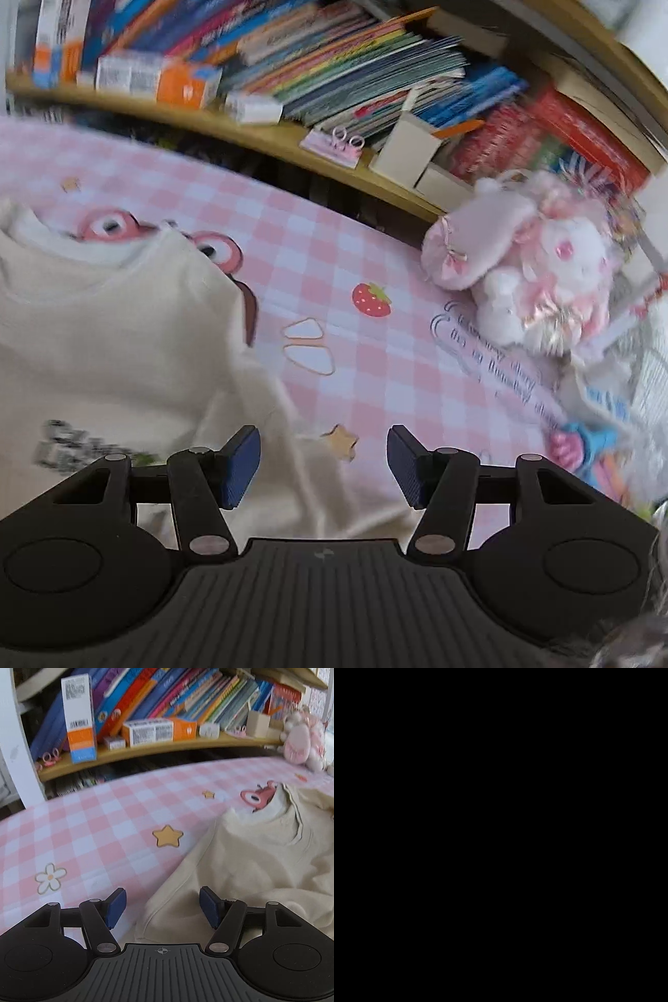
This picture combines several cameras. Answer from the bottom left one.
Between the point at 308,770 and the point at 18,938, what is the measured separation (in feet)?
2.123

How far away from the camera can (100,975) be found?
0.043 metres

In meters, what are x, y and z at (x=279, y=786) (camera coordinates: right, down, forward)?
(0.207, -0.091, 0.301)

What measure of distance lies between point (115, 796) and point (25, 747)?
0.165m

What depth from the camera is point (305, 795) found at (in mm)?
291

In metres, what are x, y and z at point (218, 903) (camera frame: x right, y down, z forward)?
(0.030, 0.039, 0.103)

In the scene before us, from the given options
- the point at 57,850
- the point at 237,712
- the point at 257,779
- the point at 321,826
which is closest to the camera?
the point at 57,850

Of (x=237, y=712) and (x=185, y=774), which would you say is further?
(x=237, y=712)

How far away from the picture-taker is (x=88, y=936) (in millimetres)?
62

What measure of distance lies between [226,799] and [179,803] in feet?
0.248

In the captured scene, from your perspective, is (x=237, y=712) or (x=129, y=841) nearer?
(x=129, y=841)

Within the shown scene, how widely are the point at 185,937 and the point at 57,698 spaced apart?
15.38 inches

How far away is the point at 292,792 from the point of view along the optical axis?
0.933ft

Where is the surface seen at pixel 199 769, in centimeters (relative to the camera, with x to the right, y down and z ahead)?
(6.0, -12.2, 34.4)

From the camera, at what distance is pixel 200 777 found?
326mm

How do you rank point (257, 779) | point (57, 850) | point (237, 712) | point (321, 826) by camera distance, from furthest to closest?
point (237, 712) → point (257, 779) → point (321, 826) → point (57, 850)

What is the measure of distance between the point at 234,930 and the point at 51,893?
179 millimetres

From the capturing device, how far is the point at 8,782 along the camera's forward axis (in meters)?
0.264

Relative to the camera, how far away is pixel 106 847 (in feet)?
0.693

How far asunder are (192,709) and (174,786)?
229 mm

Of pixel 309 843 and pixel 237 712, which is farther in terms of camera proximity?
pixel 237 712

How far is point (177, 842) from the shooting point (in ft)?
0.718

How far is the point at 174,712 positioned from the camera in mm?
354
